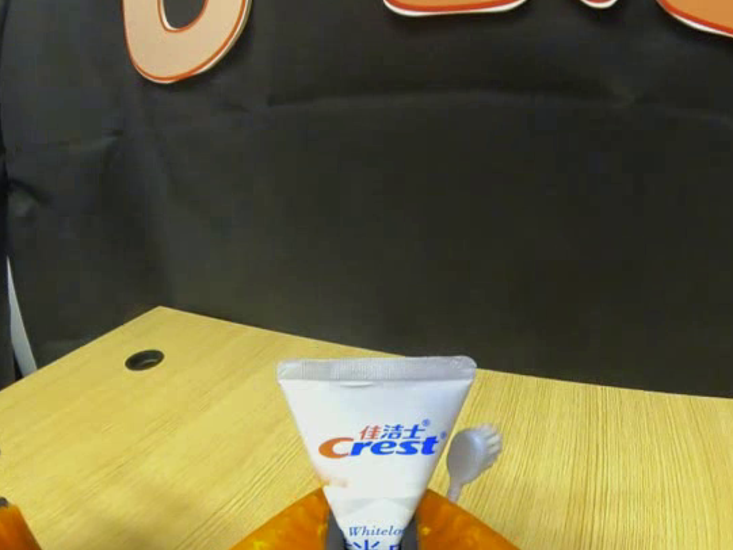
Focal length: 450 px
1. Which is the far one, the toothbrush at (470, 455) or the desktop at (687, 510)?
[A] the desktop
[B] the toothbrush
[A] the desktop
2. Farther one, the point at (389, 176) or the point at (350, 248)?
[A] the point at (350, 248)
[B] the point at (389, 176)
[A] the point at (350, 248)
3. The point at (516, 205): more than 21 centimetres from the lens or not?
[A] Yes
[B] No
[A] Yes
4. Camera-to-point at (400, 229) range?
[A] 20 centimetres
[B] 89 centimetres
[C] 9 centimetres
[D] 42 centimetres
[D] 42 centimetres
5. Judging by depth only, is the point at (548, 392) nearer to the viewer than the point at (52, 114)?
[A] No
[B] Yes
[B] Yes
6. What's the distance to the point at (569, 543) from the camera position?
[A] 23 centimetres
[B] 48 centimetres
[A] 23 centimetres
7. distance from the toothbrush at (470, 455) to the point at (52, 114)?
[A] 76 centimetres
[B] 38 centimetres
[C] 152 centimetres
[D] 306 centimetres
[A] 76 centimetres
